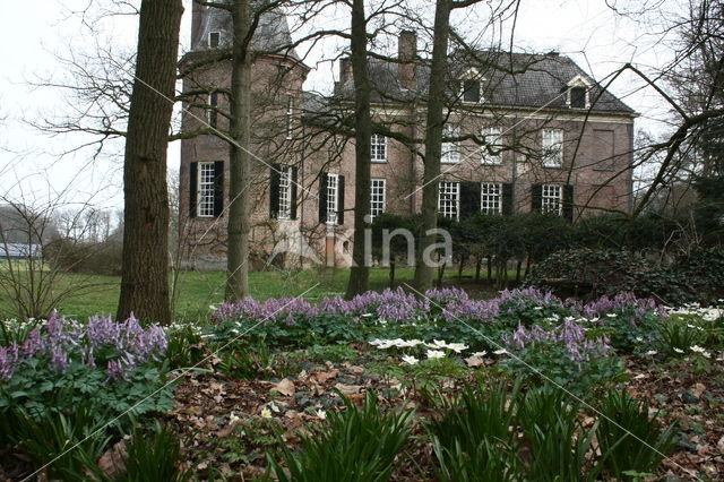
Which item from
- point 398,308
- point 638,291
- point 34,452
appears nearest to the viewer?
point 34,452

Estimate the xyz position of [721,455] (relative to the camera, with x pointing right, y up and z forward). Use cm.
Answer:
(167, -100, 283)

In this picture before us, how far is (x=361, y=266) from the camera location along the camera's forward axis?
460 inches

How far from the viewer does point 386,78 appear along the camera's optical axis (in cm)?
1484

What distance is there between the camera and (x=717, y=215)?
36.5ft

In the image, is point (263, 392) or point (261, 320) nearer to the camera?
point (263, 392)

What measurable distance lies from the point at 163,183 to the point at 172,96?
0.95 metres

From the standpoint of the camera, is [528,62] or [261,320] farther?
[528,62]

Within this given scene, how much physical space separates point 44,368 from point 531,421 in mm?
2269

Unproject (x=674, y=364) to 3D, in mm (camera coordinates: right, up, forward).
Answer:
(2336, -925, 4543)

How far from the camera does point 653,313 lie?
595 centimetres

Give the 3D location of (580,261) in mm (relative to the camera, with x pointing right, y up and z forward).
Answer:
(3613, -345, 10039)

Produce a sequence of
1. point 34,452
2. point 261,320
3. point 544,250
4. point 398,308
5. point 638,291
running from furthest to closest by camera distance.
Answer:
point 544,250, point 638,291, point 398,308, point 261,320, point 34,452

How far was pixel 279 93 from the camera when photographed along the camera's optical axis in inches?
546

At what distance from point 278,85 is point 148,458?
37.7ft

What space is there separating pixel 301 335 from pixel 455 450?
9.98ft

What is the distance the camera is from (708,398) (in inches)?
146

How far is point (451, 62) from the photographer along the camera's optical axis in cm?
1109

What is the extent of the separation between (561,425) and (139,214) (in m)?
4.29

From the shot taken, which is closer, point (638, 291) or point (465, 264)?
point (638, 291)

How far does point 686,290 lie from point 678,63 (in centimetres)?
592

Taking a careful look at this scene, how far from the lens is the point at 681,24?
454 centimetres

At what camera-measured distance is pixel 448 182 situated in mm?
15273
